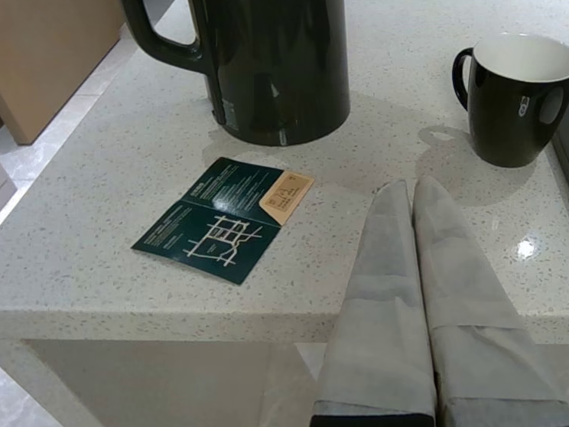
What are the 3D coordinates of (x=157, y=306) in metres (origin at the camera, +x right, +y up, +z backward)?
(-0.089, -0.066, -0.370)

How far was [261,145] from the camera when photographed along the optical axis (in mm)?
501

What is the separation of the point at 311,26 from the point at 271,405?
37.70 inches

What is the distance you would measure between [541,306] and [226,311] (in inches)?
8.82

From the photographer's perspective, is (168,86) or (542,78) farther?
(168,86)

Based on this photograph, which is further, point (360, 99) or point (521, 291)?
point (360, 99)

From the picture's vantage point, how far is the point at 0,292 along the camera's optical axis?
40.0 centimetres

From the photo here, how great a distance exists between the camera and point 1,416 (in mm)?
1243

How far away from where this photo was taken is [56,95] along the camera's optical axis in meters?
2.29

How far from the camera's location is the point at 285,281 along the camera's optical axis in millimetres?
371

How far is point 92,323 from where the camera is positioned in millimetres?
383

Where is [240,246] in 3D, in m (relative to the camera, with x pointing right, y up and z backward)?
(-0.033, -0.026, -0.400)

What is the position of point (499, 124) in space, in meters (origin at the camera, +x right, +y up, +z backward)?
(0.184, 0.077, -0.405)

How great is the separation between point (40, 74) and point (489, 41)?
2.13 metres

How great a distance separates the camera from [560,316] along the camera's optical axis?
0.32 m

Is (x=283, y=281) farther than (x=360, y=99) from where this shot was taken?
No

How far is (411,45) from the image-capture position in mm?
637

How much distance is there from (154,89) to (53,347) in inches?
11.88

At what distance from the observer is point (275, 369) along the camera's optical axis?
1.23 metres

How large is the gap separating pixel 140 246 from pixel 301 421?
85.7 centimetres

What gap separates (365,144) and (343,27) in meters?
0.11
